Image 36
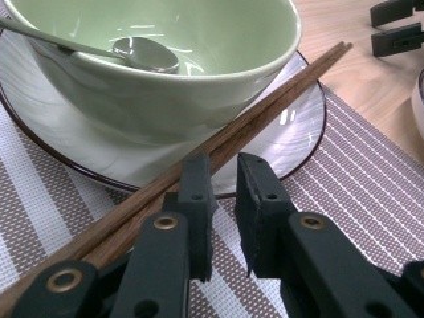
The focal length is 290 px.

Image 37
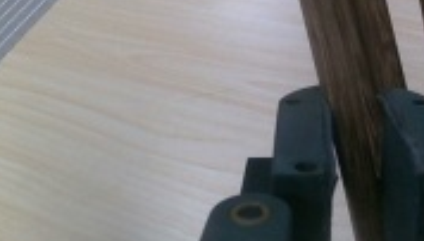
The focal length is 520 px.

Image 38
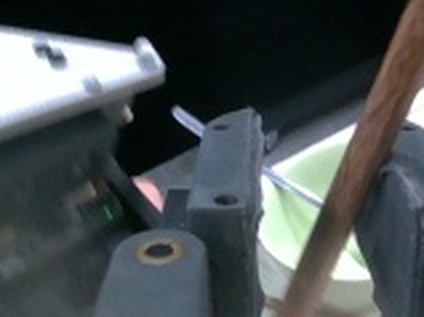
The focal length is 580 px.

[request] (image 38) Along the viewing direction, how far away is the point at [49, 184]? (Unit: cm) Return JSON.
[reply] {"answer_cm": 17.2}
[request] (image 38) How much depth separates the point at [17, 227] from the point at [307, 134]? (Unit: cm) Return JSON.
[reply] {"answer_cm": 140.2}
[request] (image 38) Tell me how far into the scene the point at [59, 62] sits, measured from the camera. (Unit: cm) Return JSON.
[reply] {"answer_cm": 15.5}
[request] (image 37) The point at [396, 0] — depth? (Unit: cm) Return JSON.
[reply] {"answer_cm": 36.4}
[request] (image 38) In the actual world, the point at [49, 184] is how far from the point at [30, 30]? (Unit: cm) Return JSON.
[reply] {"answer_cm": 104.1}
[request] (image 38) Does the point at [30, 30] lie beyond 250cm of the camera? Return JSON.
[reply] {"answer": false}
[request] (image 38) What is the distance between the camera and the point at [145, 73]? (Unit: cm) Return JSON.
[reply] {"answer_cm": 16.0}
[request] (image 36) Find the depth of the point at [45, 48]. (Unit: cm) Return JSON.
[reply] {"answer_cm": 8.6}
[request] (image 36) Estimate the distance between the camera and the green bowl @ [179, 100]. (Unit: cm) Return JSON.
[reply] {"answer_cm": 9.6}
